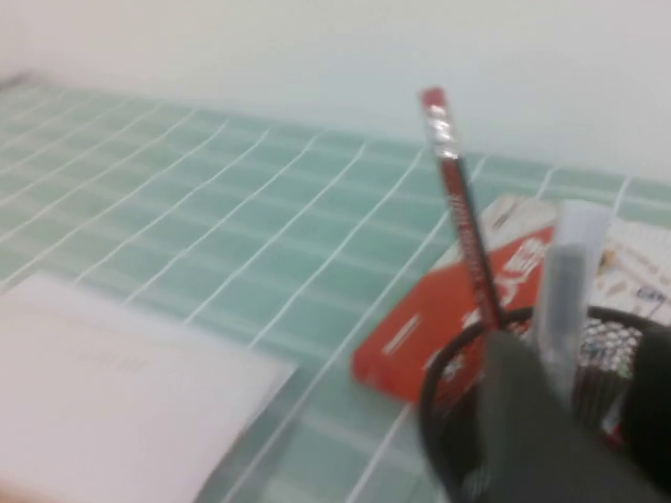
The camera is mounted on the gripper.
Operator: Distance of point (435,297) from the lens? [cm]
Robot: about 37.4 centimetres
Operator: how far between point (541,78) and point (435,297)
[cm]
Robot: about 21.7 centimetres
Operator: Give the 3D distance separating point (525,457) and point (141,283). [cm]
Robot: about 41.3 centimetres
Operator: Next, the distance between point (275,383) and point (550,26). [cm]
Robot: about 32.0 centimetres
